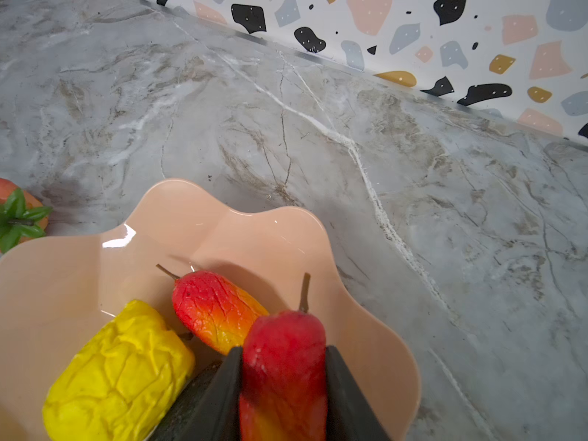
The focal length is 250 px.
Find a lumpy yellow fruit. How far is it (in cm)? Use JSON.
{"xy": [118, 386], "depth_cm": 12.1}
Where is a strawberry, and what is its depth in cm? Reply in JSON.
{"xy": [0, 216], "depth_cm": 18.3}
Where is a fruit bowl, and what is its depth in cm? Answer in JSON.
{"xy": [62, 283], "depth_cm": 15.9}
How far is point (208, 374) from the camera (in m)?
0.141
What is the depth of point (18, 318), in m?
0.147
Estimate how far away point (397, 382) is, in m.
0.128
